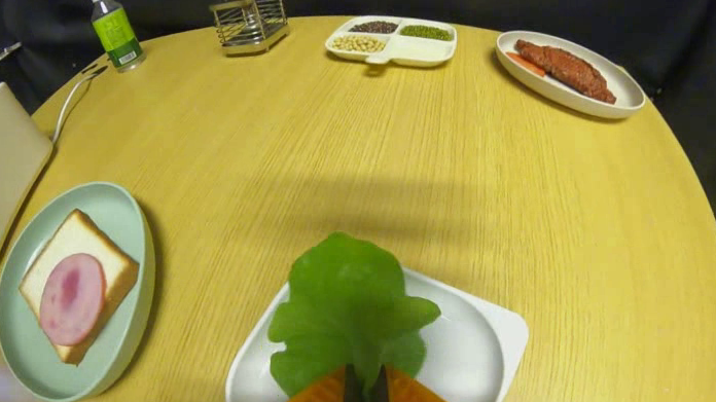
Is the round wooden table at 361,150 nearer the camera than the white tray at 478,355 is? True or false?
False.
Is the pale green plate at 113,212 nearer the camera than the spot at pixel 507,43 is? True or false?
True.
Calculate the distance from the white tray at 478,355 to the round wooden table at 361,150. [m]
0.198 metres.
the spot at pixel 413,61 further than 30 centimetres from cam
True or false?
True.
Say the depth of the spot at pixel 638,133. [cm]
28.6 centimetres.
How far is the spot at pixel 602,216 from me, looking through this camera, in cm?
21.8 centimetres.
